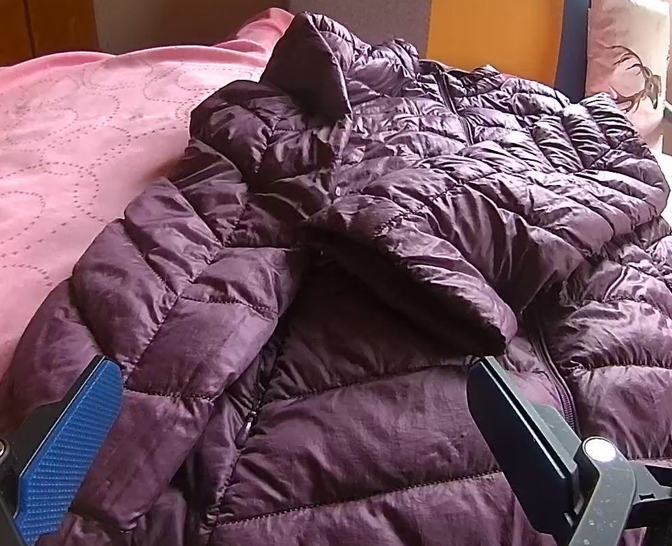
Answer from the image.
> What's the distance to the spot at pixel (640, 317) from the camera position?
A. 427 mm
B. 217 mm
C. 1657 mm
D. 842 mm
B.
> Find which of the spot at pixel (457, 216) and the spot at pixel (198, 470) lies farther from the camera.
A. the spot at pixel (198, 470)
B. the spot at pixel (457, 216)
B.
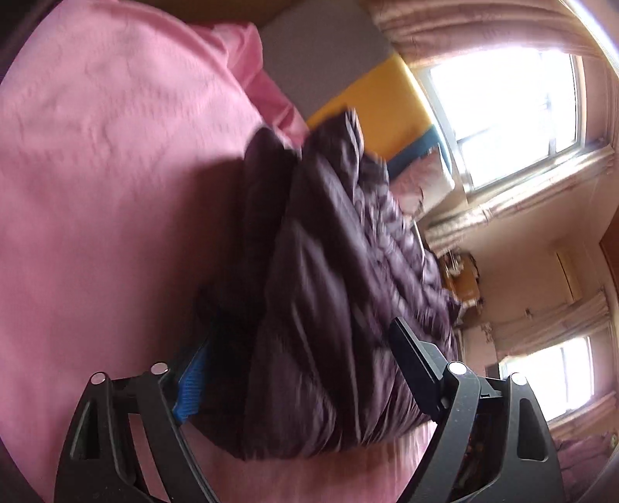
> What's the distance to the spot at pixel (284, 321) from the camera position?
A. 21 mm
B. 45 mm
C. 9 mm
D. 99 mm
D.
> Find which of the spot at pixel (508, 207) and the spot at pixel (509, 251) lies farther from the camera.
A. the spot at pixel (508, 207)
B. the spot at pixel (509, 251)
B.
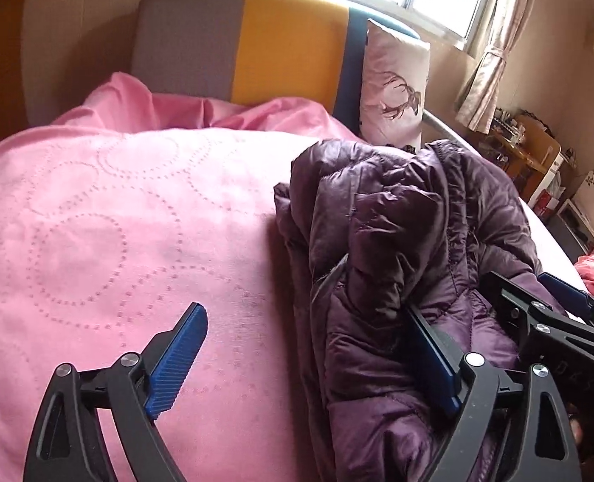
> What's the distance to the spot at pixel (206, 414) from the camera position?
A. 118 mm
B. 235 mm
A.
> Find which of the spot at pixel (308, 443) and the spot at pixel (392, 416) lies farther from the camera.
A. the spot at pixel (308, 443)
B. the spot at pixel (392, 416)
A.
